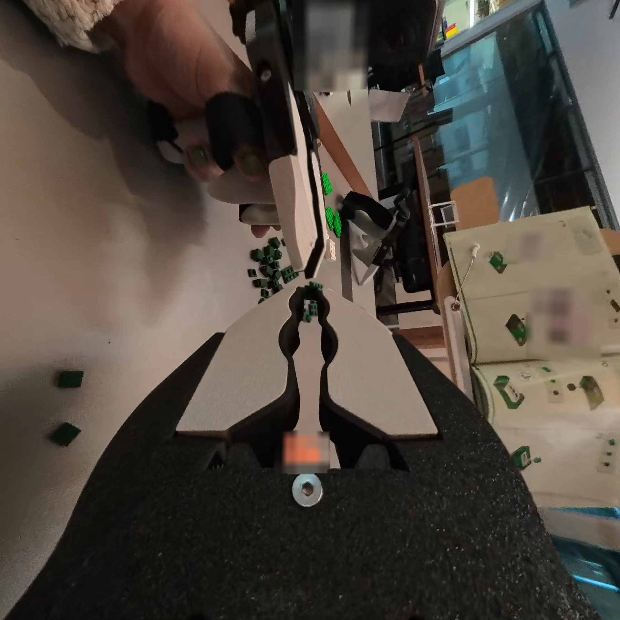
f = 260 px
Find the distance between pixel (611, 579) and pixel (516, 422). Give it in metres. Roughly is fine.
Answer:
6.71
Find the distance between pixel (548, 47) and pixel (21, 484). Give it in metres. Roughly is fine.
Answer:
6.08
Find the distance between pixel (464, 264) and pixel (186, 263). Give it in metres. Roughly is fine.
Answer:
0.35
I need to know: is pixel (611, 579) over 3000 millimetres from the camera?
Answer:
yes
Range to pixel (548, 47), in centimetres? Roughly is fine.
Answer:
357
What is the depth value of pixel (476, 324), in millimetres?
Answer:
344
